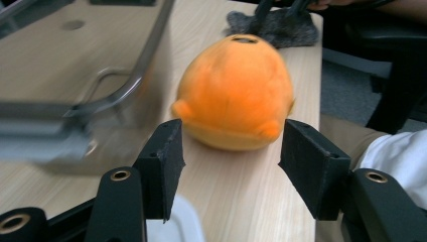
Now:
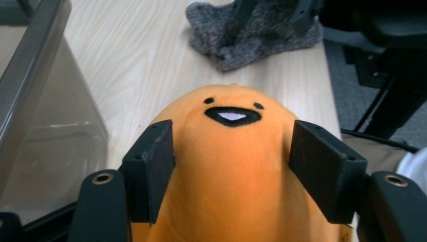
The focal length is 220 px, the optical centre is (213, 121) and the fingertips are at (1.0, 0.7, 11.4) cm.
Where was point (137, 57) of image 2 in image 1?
[191, 42]
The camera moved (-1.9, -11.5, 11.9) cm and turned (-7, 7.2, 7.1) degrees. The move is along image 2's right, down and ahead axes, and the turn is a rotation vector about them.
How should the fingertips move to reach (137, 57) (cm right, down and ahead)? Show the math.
In image 1: (191, 42)
Lens distortion: small
Without the rotation = (191, 42) rotated by (7, -7.2, -7.1) degrees = (148, 13)
Disparity in y = 13 − 57 = -44 px
Pixels from centre = 13 − 121 = -108 px
Depth = (focal length × move down − pixels from centre × move ahead) ÷ disparity = (220 × (-11.5) − (-108) × 11.9) ÷ (-44) = (-2530 − (-1285.2)) ÷ (-44) = -1244.8 ÷ (-44) = 28.3 cm
Right of the camera = (x − centre x) × depth ÷ focal length = (137 − 213) × 28.3 ÷ 220 = -9.8 cm
Down from the camera = (y − centre y) × depth ÷ focal length = (57 − 121) × 28.3 ÷ 220 = -8.2 cm
Offset = (right, down, depth) − fingertips = (-9.8, -8.2, 28.3) − (1.0, 0.7, 11.4) = (-10.8, -8.9, 16.9) cm
Is that point where the fingertips would close? no
